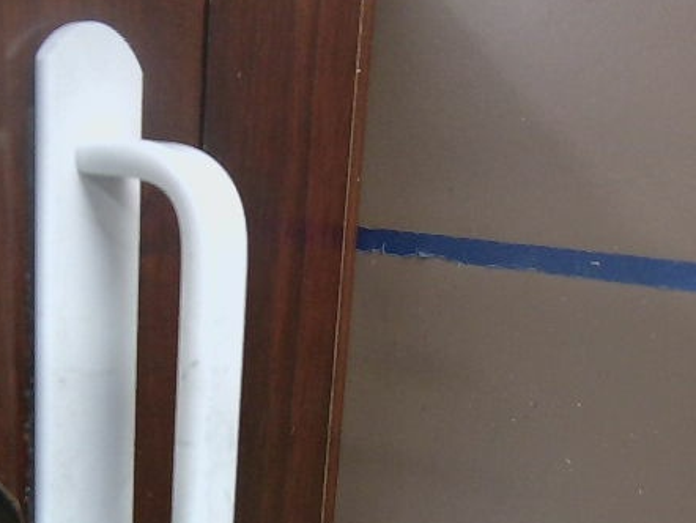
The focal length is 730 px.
### Tell me how far it is between point (326, 385) and the white bar handle at (211, 402). A rough figure will do. Don't use digits.
Six inches

### How far does the camera sit from the white bar handle at (211, 402)? A rough figure will do. Don't use digits.
Five inches

### Estimate depth: point (520, 341). A rough figure will do. Don't use digits.
Eleven inches

### Say the depth of point (326, 385). A rough figure will do. Don't use digits.
Eleven inches

